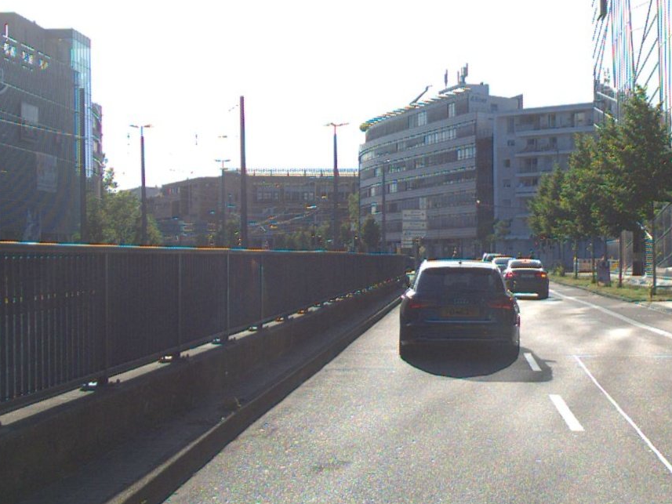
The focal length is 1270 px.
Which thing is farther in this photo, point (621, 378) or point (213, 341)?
point (621, 378)

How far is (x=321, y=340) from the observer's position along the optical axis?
19.6 metres

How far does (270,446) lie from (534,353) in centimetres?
981

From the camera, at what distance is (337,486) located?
27.2 feet

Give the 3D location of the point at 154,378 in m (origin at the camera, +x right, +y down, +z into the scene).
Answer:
(-1.44, 0.96, 10.32)

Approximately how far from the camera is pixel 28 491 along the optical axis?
23.9ft

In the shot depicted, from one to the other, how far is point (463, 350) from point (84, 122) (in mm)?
50205

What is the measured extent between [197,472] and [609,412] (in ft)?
16.1

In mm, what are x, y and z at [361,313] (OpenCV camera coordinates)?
(568, 1300, 28135)

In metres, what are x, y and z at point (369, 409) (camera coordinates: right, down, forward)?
(0.33, 1.44, 12.20)

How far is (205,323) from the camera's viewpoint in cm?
1322

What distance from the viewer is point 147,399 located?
10.0 metres

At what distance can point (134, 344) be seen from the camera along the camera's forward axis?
34.0ft

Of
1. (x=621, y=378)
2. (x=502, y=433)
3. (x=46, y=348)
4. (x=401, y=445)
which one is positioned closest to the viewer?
(x=46, y=348)

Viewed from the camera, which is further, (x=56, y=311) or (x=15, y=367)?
(x=56, y=311)

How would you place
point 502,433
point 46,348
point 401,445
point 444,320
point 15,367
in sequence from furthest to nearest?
point 444,320
point 502,433
point 401,445
point 46,348
point 15,367

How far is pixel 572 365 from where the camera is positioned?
1713 cm

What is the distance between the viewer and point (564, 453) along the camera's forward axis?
31.4 ft

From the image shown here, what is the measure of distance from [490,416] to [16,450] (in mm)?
5602

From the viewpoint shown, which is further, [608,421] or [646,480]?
[608,421]

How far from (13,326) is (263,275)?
30.6 feet

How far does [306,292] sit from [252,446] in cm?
1144

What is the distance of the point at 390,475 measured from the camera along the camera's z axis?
869 centimetres
